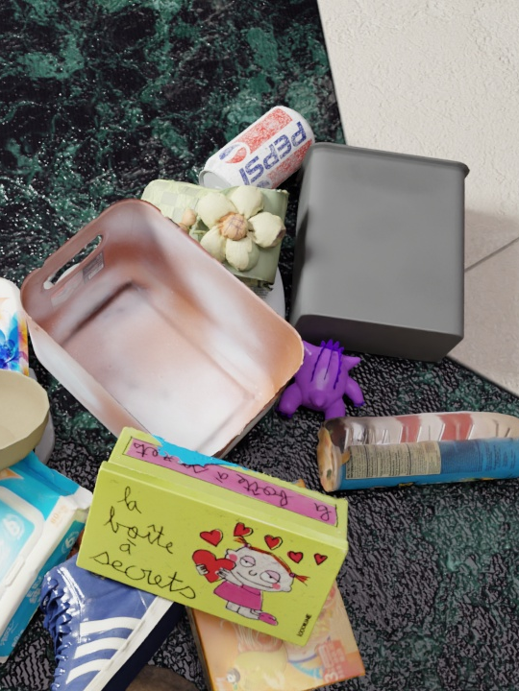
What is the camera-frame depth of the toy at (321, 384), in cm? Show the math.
Opposite edges: (279, 402), (364, 401)
True size across the line of sight ≈ 9.5 cm
Size in pixels = √((364 - 279)² + (402 - 401)²) = 85 px
Focal length ≈ 880 px
Distance from the camera = focal length · true size / size in pixels = 880 · 9.5 / 85 = 98.4 cm
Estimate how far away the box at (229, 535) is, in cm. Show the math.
Opposite edges: (94, 492), (339, 574)
True size across the line of sight ≈ 23.2 cm
Size in pixels = √((339 - 94)² + (574 - 492)²) = 258 px
Distance from the camera = focal length · true size / size in pixels = 880 · 23.2 / 258 = 79.1 cm
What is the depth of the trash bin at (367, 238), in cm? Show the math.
Opposite edges: (376, 150), (376, 354)
True size across the line of sight ≈ 23.8 cm
Size in pixels = 354 - 150 = 204 px
Distance from the camera = focal length · true size / size in pixels = 880 · 23.8 / 204 = 102.7 cm
